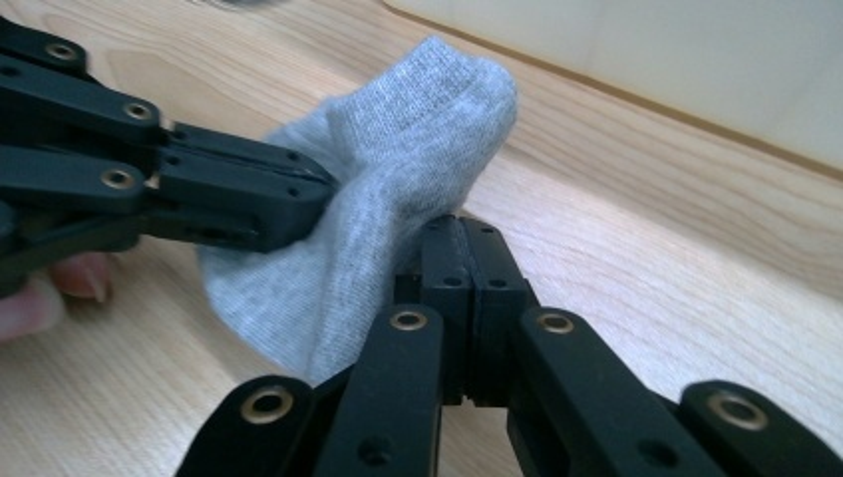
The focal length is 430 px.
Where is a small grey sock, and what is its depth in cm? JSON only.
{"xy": [404, 138], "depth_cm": 8.8}
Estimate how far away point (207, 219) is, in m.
0.090
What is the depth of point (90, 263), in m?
0.124
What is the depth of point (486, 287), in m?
0.071
